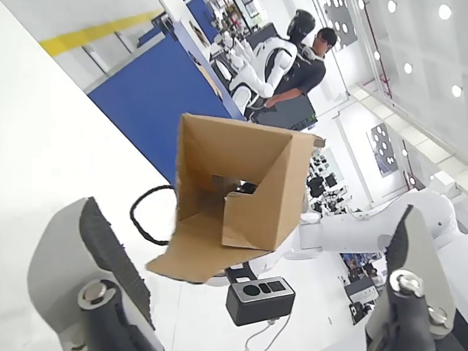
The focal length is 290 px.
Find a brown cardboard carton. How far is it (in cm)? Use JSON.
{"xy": [221, 229], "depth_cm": 20.6}
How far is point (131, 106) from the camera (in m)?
1.103
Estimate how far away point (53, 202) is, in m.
0.405
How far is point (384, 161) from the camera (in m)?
6.245
